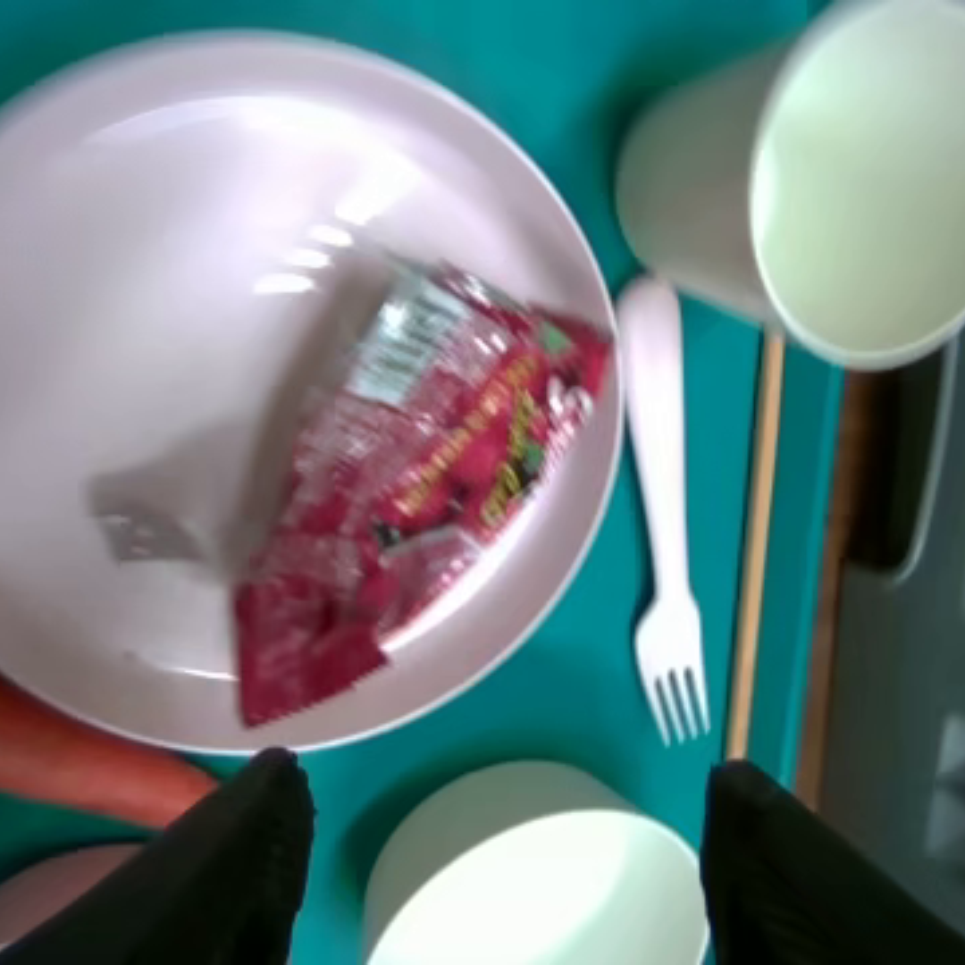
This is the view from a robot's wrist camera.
- Would you say the white plate seen at x=127, y=258 or the white plastic fork is farther from the camera?
1) the white plastic fork
2) the white plate
- 1
- Who's closer to the camera, the thin wooden chopstick or the crinkled red wrapper?
1) the thin wooden chopstick
2) the crinkled red wrapper
- 2
- How wide is the crinkled red wrapper, for grasping purposes?
1) 0.096 metres
2) 0.058 metres
- 2
